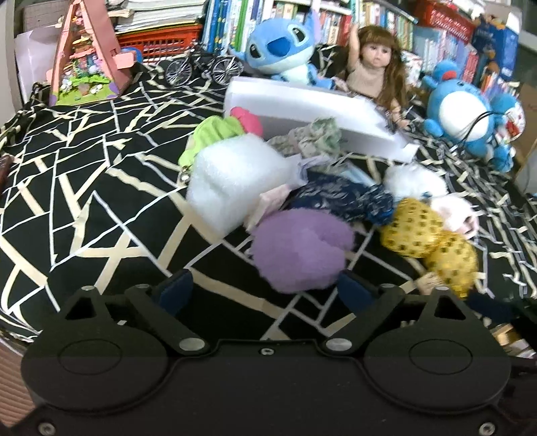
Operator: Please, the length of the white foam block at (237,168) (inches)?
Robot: ~2.9 inches
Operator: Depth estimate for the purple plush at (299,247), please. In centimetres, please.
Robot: ~15.4 centimetres
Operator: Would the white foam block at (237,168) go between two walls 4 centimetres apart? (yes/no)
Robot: No
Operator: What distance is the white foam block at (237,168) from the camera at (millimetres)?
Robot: ~162 millimetres
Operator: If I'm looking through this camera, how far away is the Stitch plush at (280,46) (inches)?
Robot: ~15.9 inches
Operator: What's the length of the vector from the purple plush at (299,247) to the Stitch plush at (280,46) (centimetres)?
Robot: ~42.2 centimetres
